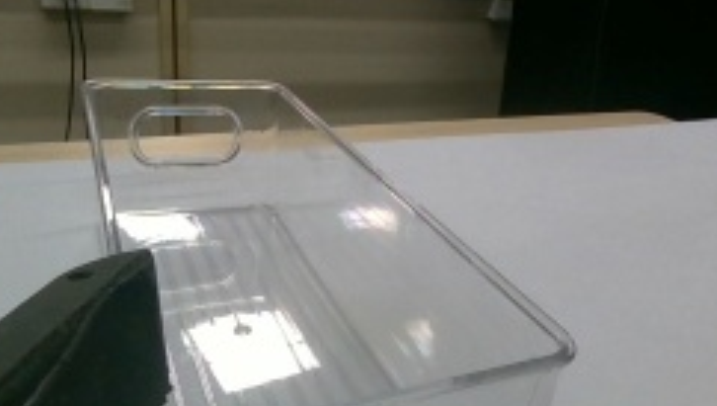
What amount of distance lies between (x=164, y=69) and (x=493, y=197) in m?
1.251

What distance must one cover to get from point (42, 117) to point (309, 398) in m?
1.377

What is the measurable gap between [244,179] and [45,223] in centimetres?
10.5

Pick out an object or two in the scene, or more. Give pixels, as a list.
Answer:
- clear bin [330, 321]

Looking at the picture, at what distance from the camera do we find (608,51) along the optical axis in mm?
1555

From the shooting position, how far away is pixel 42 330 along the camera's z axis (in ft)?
0.232

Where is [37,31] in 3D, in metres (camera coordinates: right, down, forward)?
(-0.648, -0.347, 1.355)

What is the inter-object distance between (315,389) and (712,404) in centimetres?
16.3

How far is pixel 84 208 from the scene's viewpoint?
0.366m

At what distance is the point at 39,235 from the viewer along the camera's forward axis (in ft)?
1.100

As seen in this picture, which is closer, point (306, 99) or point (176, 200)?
point (176, 200)

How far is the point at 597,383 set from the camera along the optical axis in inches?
10.16

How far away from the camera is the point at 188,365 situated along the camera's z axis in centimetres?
25.3

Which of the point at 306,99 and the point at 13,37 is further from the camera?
the point at 306,99

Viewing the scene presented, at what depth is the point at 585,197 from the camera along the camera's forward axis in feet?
1.472

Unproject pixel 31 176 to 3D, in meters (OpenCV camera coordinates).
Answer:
(-0.195, -0.015, 0.396)

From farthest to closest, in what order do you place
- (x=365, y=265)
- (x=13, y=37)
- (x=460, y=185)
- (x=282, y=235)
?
(x=13, y=37) > (x=460, y=185) > (x=282, y=235) > (x=365, y=265)

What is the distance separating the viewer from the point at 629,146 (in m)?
0.564
